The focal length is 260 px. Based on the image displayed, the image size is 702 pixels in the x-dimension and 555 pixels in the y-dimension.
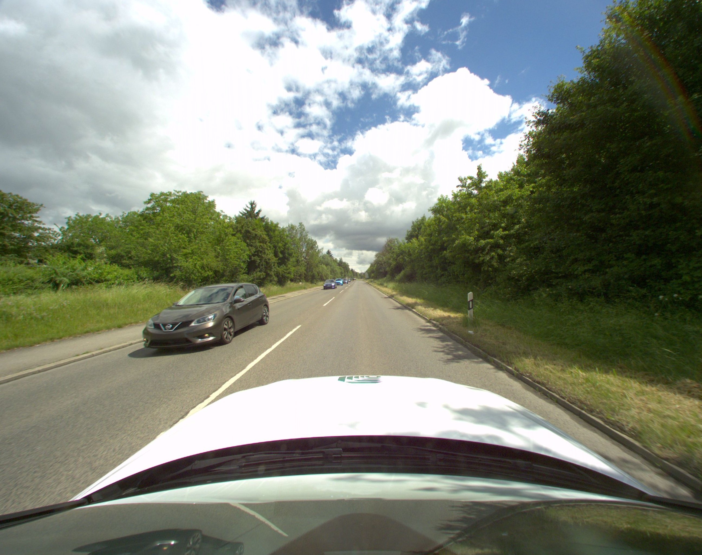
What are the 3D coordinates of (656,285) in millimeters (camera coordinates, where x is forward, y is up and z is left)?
(5930, -209, -6784)

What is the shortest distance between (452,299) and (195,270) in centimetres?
1764

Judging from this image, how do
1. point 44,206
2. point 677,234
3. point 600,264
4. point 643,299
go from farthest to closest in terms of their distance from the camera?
point 44,206
point 600,264
point 643,299
point 677,234

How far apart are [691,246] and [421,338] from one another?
640cm

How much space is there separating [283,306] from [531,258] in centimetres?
1251

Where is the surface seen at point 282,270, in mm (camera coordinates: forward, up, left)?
(37678, 853, 10606)

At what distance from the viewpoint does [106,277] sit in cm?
1511

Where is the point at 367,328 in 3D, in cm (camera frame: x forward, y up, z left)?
(802, -157, -34)

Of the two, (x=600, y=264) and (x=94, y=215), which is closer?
(x=600, y=264)

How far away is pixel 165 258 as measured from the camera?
19954 millimetres

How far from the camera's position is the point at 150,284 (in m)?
18.3

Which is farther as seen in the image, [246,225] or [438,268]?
[246,225]

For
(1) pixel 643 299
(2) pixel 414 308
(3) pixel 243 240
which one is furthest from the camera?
(3) pixel 243 240

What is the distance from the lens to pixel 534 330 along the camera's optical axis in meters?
6.30

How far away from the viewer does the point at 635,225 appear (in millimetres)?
6456

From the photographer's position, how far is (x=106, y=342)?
7205 millimetres

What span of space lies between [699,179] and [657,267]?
6.78 ft

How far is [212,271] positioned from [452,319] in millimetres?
22158

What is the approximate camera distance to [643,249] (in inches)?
264

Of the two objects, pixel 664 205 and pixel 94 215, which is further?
pixel 94 215

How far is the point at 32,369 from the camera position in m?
5.07

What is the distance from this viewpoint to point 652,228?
6142 millimetres

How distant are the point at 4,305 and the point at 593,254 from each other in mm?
18787
